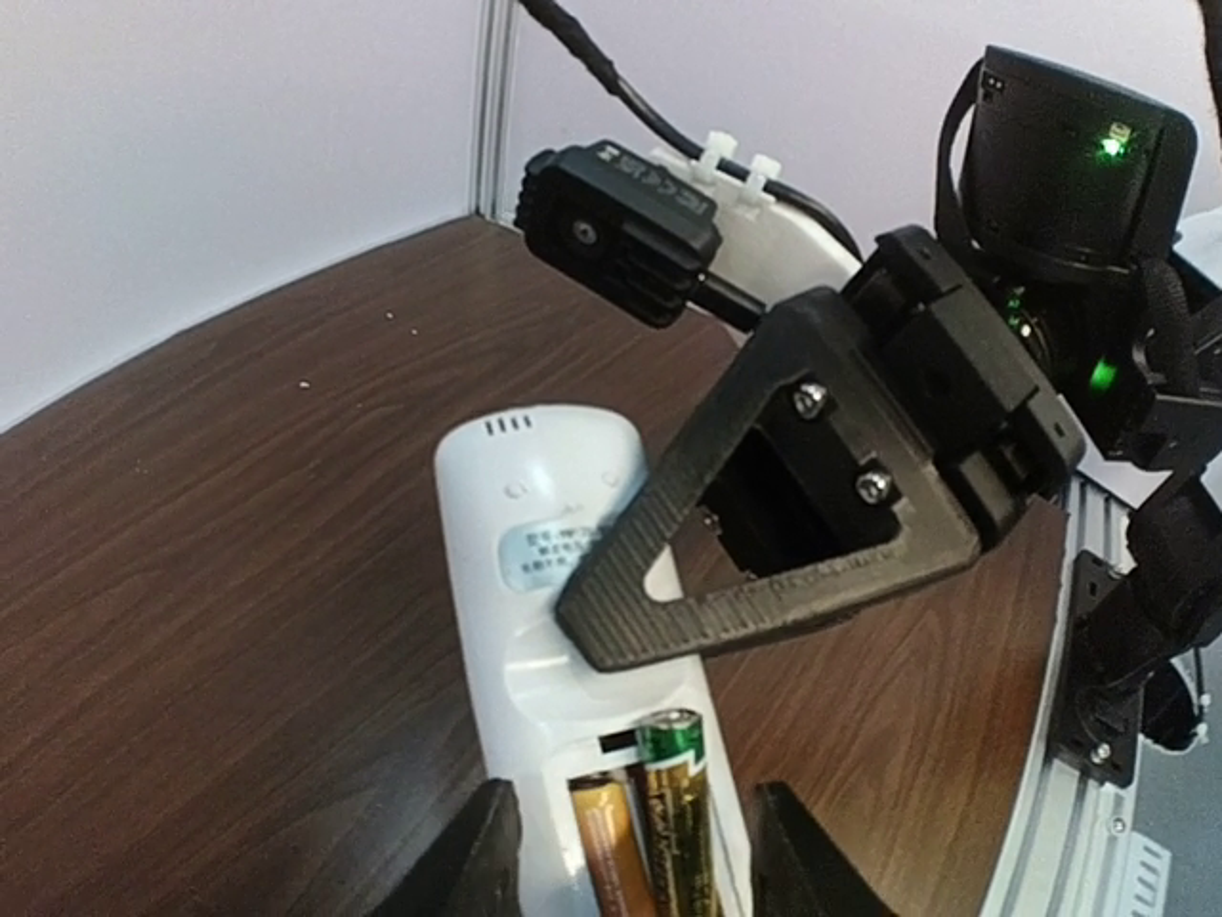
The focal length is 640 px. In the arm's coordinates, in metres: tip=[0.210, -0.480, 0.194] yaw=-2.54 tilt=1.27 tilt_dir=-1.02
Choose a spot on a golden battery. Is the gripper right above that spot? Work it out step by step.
Golden battery: at (600, 801)
Spot straight below the gripper: (626, 826)
Gap right in the picture ≈ -0.004 m
Gap up in the picture ≈ 0.004 m
Picture right, in the arm's axes = (cos(yaw), sin(yaw)) = (cos(-2.54), sin(-2.54)) = (-0.824, -0.566)
Picture up, in the arm's axes = (-sin(yaw), cos(yaw)) = (0.566, -0.824)
Move = gap right × picture right + gap up × picture up = -0.004 × (-0.824, -0.566) + 0.004 × (0.566, -0.824) = (0.006, -0.001) m
New position = tip + move = (0.210, -0.480) + (0.006, -0.001) = (0.216, -0.481) m
Distance to move = √(0.006² + (-0.001)²) = 0.006 m
Lined up (within 0.02 m)? 0.006 < 0.02, so yes
